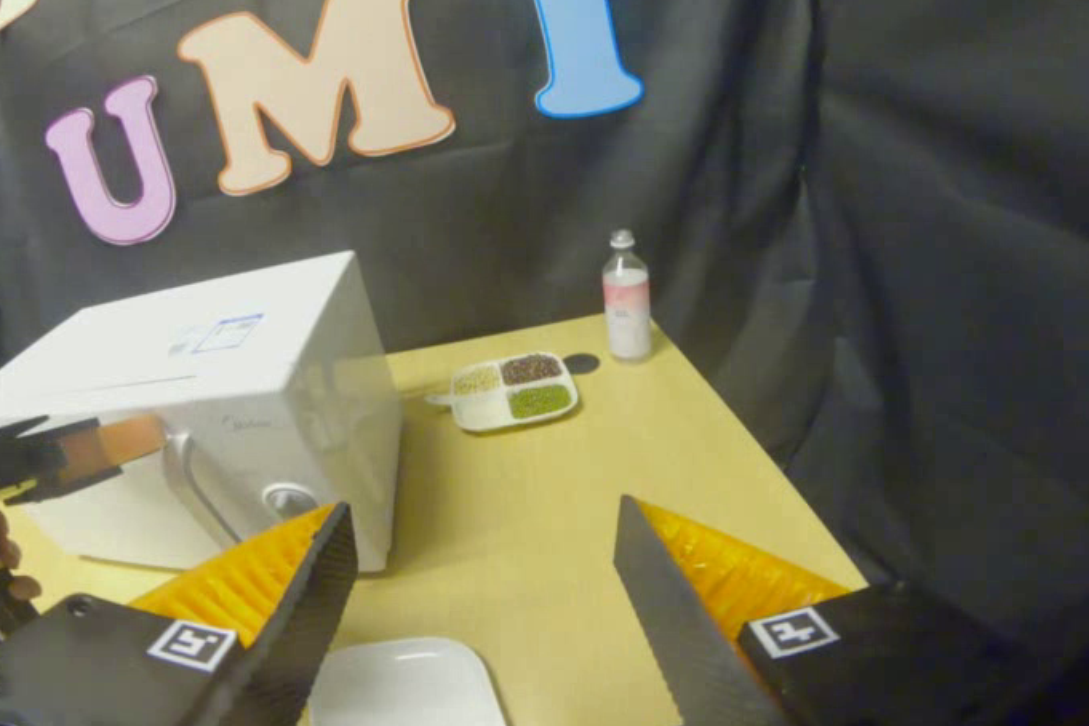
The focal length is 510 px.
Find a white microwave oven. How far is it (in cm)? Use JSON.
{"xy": [219, 414], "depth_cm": 30.3}
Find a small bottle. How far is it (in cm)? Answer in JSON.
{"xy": [626, 296], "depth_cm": 62.1}
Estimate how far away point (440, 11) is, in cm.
59.8
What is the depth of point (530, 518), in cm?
44.1
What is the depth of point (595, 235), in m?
0.75
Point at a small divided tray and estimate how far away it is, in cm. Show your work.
Position in the image: (510, 389)
Edges: (447, 405), (575, 380)
Span in pixels = sqrt((575 - 447)**2 + (405 - 380)**2) = 130 px
True span ~ 16.6 cm
Distance from the camera = focal length * true span / span in pixels = 510 * 16.6 / 130 = 65.1 cm
